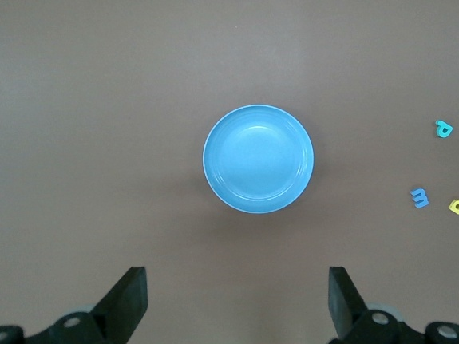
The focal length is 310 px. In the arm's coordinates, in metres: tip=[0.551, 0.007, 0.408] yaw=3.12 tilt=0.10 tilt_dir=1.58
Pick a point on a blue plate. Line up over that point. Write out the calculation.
Blue plate: at (258, 157)
Where the gripper would land: (251, 149)
Error right in the picture: about 0.012 m
Error up in the picture: about -0.015 m
Picture right, in the arm's axes = (cos(yaw), sin(yaw)) = (cos(3.12), sin(3.12)) = (-1.000, 0.022)
Picture up, in the arm's axes = (-sin(yaw), cos(yaw)) = (-0.022, -1.000)
Move = error right * picture right + error up * picture up = 0.012 * (-1.000, 0.022) + (-0.015) * (-0.022, -1.000) = (-0.012, 0.015) m
Goal = tip + move = (0.551, 0.007) + (-0.012, 0.015) = (0.539, 0.022) m
Length of the move = sqrt((-0.012)^2 + 0.015^2) = 0.019 m
Already lined up (within 0.02 m)? 0.019 < 0.02, so yes
